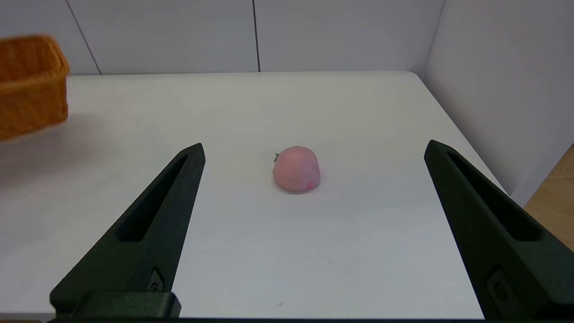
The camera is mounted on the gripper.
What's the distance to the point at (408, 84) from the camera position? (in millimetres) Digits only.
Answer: 610
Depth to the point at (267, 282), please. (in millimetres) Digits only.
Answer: 272
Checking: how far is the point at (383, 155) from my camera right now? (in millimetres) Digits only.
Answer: 416
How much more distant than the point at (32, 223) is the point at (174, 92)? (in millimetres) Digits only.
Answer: 271
